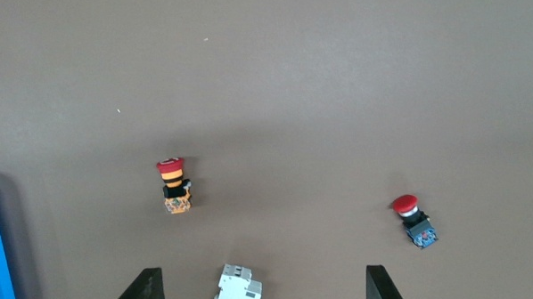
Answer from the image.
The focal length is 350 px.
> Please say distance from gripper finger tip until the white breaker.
Approximately 39.3 centimetres
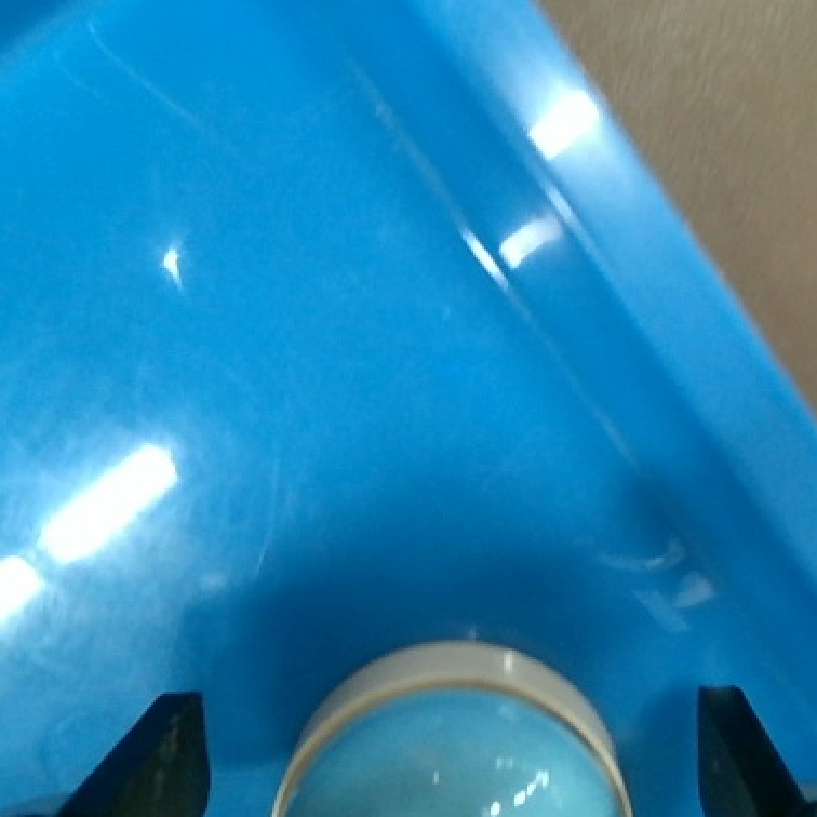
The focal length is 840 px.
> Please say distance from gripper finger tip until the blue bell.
Approximately 2.7 centimetres
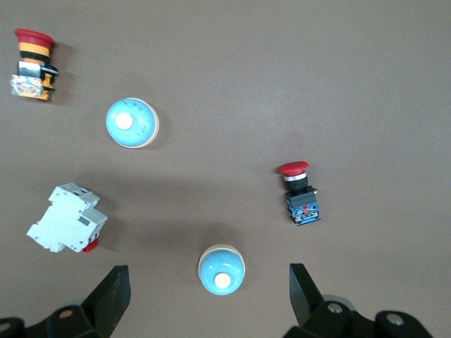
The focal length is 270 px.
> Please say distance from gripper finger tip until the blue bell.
Approximately 19.0 centimetres
